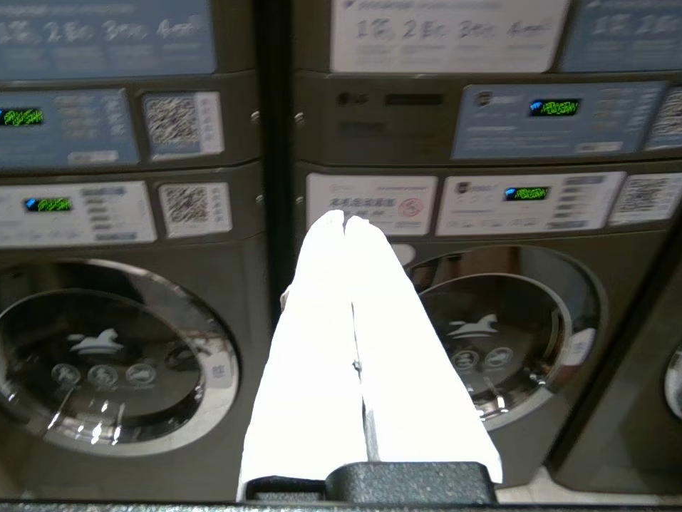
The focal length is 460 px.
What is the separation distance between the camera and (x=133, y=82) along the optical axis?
1.935 feet

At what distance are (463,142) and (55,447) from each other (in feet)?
3.533

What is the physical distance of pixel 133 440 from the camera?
0.992 m

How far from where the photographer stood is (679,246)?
3.001 feet

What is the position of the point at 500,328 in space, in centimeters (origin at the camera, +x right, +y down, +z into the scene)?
(31.2, 14.3, 95.7)

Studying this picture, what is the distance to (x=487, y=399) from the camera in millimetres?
1081

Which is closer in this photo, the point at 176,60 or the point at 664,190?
the point at 176,60

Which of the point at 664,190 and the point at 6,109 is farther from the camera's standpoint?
the point at 664,190

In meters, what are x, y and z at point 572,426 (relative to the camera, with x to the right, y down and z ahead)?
(0.589, 0.436, 1.248)

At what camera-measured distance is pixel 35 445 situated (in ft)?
3.325

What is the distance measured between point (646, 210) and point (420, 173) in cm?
40.2

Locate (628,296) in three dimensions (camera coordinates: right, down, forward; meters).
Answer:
(0.549, 0.077, 0.947)

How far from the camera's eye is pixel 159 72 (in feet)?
1.933

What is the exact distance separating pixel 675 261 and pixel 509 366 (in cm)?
36.1

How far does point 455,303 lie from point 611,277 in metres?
0.283

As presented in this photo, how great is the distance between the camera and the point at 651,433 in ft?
3.873

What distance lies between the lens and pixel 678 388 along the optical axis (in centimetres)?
107.0

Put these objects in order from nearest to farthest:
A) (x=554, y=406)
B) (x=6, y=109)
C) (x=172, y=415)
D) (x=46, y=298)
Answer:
(x=6, y=109) → (x=46, y=298) → (x=172, y=415) → (x=554, y=406)

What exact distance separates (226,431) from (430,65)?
870 millimetres

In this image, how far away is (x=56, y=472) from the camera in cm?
108.7

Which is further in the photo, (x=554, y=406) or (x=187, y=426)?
(x=554, y=406)

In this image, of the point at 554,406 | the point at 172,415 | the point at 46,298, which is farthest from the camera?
the point at 554,406

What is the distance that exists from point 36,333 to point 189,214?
0.406 meters
